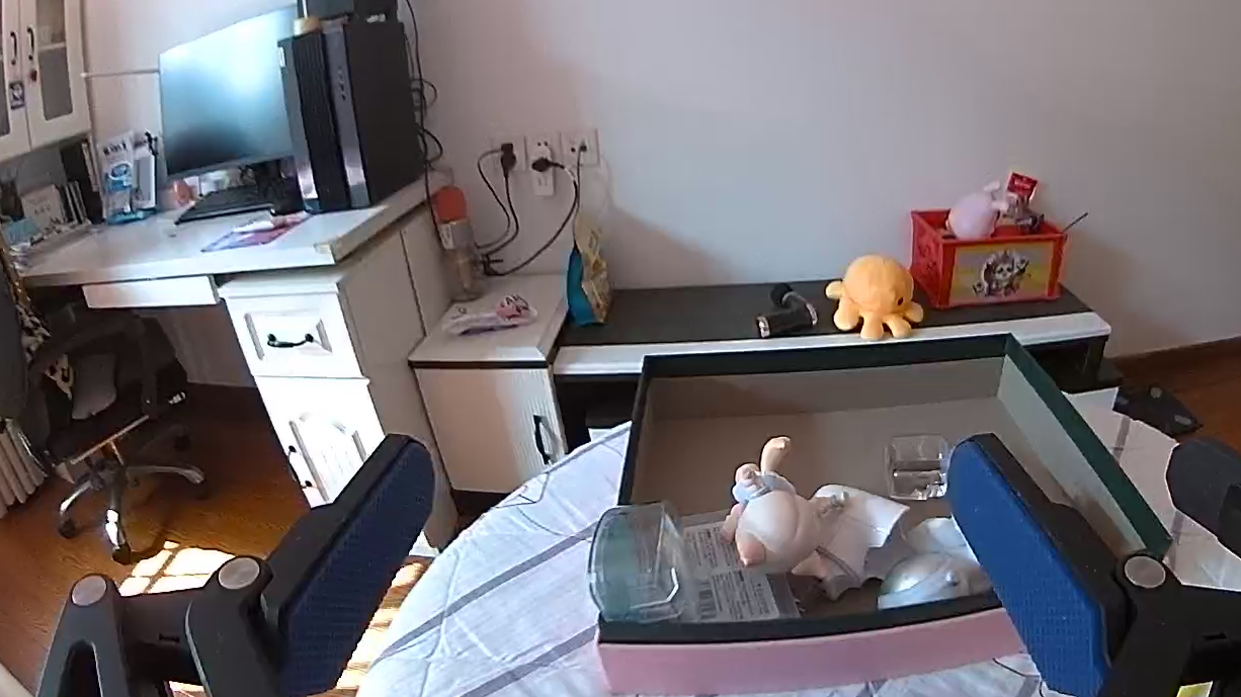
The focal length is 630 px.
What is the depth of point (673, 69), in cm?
135.1
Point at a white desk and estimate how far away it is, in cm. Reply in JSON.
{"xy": [225, 262], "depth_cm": 93.4}
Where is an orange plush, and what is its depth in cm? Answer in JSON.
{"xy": [873, 297], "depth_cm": 119.9}
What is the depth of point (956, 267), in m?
1.265
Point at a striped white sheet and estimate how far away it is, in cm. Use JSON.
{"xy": [498, 657], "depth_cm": 26.1}
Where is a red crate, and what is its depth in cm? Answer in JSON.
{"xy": [989, 262], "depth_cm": 125.9}
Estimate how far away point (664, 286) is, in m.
1.509
